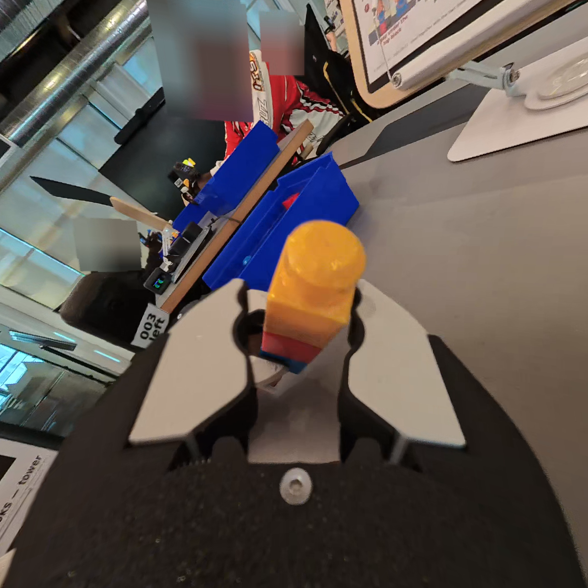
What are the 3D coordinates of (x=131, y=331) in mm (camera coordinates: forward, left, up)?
(232, 138, -32)

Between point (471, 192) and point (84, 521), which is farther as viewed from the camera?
point (471, 192)

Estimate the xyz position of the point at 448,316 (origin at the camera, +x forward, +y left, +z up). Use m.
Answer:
(0.234, -0.138, -0.020)

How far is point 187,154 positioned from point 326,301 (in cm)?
425.5

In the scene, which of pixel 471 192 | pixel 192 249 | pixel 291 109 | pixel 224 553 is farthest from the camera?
pixel 291 109

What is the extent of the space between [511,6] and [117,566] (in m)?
0.35

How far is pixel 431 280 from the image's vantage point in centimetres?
27.1

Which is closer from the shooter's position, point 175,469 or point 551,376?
point 175,469

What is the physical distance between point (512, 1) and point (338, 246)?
26.4 centimetres

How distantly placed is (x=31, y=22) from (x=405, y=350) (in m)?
4.01

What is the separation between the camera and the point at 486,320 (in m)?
0.21

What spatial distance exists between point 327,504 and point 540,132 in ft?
1.30

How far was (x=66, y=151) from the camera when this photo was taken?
4030 mm

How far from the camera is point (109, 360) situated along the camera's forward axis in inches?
174.26

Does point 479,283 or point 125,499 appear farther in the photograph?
point 479,283

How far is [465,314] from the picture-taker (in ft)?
0.73

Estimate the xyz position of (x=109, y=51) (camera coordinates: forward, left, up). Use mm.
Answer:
(3534, 2319, 3064)

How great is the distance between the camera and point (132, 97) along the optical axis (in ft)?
13.27

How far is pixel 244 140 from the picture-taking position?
32.30 inches

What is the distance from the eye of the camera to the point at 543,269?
7.90 inches

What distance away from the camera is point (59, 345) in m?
1.67

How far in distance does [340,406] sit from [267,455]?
0.856 feet

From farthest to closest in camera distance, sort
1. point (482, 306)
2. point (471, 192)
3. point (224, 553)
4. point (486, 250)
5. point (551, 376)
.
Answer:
1. point (471, 192)
2. point (486, 250)
3. point (482, 306)
4. point (551, 376)
5. point (224, 553)
